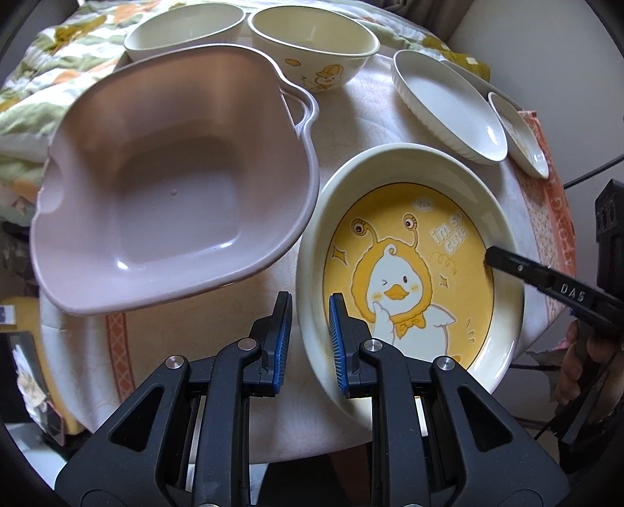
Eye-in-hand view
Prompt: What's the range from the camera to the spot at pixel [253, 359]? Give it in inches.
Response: 2.9

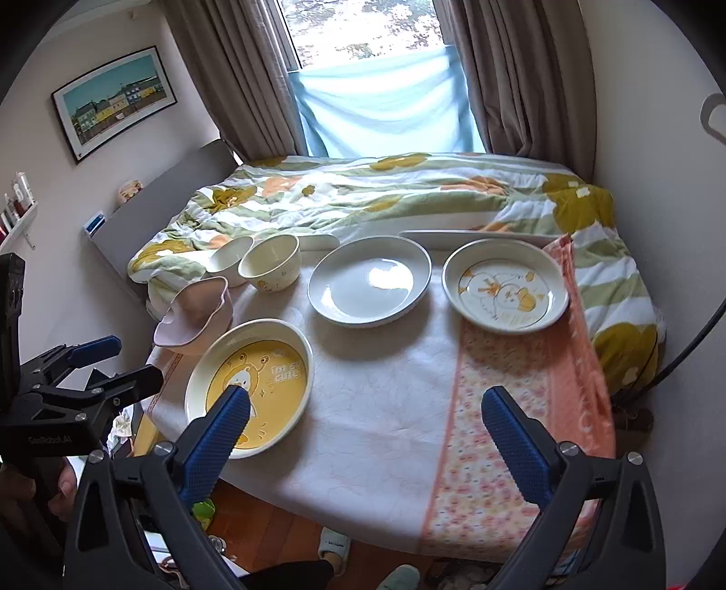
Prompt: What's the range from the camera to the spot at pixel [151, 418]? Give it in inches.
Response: 13.0

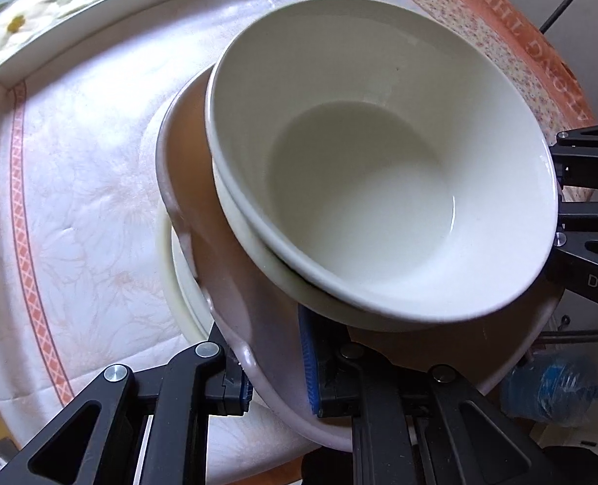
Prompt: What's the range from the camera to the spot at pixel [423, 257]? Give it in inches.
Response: 4.1

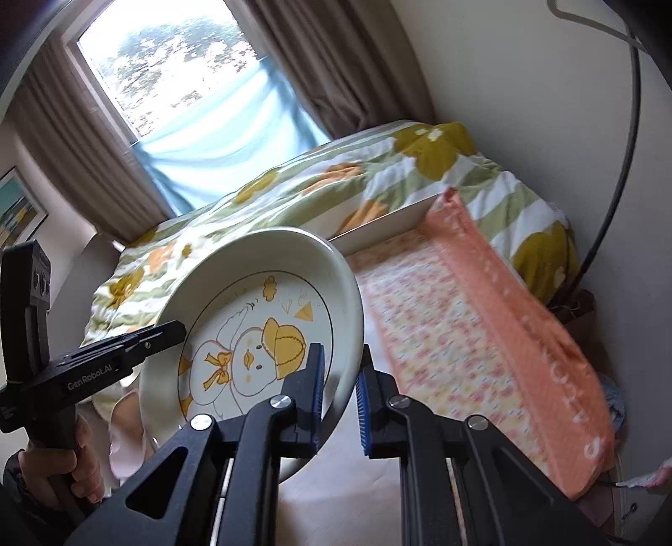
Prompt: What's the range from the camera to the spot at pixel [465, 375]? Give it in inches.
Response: 8.3

